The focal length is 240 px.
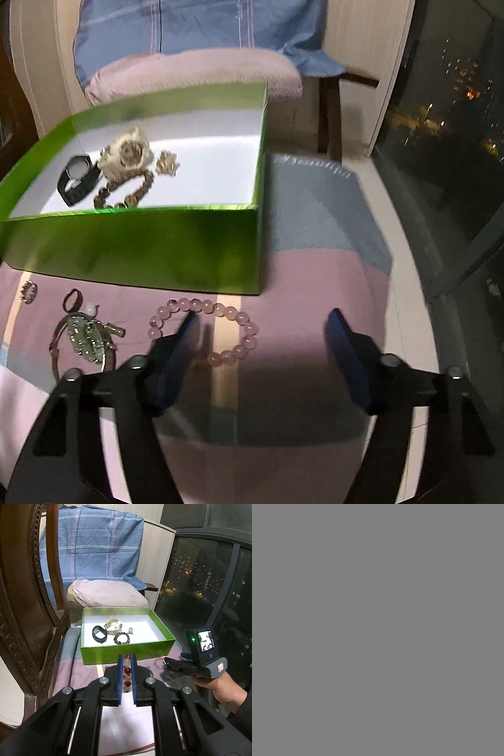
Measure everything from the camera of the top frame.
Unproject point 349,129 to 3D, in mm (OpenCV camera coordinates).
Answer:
(439, -563, 936)

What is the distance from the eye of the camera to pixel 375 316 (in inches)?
5.77

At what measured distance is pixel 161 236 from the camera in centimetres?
10.3

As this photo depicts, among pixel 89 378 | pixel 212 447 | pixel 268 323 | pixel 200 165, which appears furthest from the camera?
pixel 200 165

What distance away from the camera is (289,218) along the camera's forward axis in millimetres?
181

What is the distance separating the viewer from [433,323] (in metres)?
0.540

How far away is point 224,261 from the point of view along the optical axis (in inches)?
4.60

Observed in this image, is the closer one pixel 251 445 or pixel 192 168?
pixel 251 445

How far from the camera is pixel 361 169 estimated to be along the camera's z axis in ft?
3.190

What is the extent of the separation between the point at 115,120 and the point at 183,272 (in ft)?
0.812

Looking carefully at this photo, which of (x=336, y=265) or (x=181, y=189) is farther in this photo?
(x=181, y=189)

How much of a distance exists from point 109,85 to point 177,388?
41.4 centimetres

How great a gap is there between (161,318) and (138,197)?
0.398ft

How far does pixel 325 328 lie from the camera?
5.18 inches

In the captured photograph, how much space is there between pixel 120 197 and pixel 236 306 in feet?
0.520

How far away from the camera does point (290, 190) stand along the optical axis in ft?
0.658

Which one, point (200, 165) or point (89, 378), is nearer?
point (89, 378)

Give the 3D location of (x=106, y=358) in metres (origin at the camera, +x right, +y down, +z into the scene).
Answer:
(-0.092, 0.066, 0.119)

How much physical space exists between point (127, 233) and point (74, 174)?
208 millimetres

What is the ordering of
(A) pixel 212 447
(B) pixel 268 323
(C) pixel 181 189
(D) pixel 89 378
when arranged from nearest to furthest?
(D) pixel 89 378
(A) pixel 212 447
(B) pixel 268 323
(C) pixel 181 189

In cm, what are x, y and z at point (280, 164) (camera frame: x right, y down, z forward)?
(2.7, -8.5, 22.3)

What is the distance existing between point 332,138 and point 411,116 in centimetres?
38.3

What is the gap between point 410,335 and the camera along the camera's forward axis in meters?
0.536
